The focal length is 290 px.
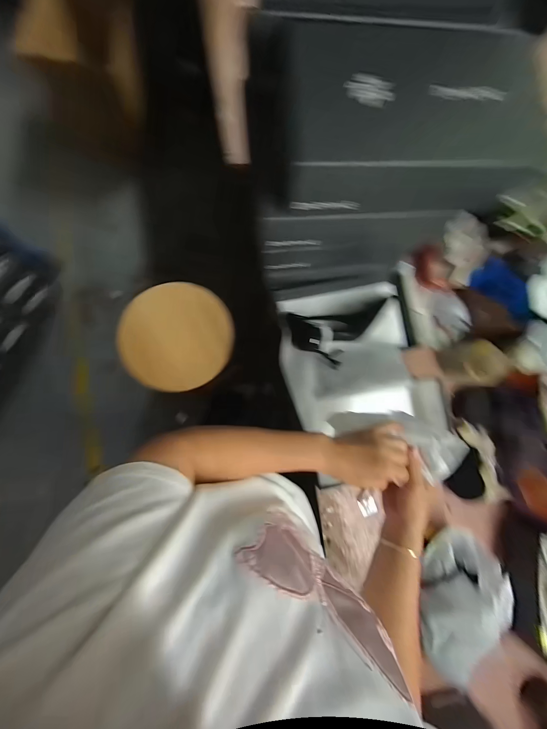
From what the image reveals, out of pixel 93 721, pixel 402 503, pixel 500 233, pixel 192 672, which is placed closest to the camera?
pixel 93 721

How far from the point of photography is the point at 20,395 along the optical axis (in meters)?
1.203

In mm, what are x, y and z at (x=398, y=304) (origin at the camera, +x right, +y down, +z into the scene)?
(294, -142, 671)

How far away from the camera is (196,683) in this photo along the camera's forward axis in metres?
0.154

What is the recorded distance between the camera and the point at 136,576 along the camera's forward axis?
0.575 feet

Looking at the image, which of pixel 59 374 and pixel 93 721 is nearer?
pixel 93 721

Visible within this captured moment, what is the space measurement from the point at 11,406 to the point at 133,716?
1478 mm

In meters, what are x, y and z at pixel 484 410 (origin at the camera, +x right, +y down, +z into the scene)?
(0.506, 0.109, 0.684)

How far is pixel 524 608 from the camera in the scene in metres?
0.608

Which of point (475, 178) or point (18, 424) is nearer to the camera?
point (475, 178)

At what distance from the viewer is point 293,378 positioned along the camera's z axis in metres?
0.555

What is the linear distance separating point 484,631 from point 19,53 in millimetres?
2310

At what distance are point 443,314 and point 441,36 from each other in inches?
18.34

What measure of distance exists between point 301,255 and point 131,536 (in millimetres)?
530

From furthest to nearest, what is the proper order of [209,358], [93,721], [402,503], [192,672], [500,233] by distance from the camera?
[209,358]
[500,233]
[402,503]
[192,672]
[93,721]

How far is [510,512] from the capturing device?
661 mm

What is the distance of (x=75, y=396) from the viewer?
4.333ft

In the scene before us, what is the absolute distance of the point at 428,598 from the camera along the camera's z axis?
0.572 m

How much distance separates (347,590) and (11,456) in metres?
1.506

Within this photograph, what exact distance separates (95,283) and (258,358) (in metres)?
0.896

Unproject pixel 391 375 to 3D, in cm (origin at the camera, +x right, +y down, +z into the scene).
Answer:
(24.7, 2.2, 59.7)

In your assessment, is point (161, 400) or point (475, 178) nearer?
point (475, 178)

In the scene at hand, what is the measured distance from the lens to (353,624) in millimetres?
256
